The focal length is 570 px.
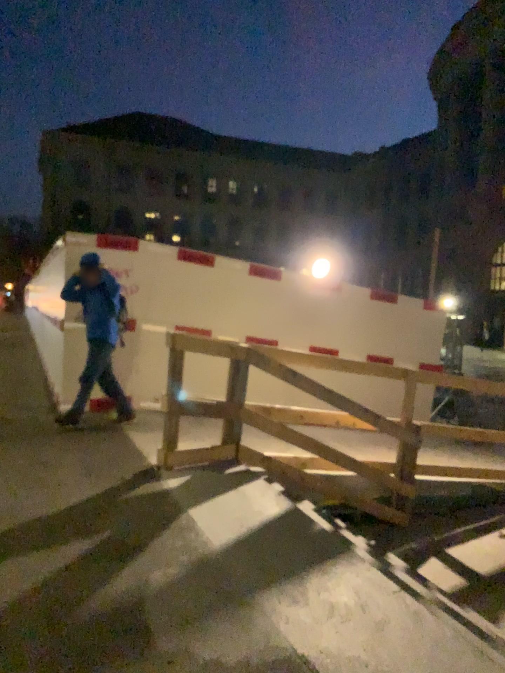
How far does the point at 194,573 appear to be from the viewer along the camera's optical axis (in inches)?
109

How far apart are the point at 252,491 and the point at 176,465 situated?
824 millimetres

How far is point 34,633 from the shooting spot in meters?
2.27

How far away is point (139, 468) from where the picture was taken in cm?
442

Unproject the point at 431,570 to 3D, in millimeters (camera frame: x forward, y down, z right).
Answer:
(4406, 1881, 1401)

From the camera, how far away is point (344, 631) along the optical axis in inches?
91.1

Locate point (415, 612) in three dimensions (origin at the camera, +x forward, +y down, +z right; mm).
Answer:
(2475, 1240, 718)

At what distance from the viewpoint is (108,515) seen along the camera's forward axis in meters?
3.48

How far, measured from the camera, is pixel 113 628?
2.32m

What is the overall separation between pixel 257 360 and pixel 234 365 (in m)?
0.20

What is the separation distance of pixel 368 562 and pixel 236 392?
202cm

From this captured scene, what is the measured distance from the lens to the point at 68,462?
14.9ft

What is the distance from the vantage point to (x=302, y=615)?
7.95 ft

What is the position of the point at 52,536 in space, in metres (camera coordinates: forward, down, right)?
(3.18, 1.16, -1.12)

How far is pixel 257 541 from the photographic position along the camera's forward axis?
3.14 metres
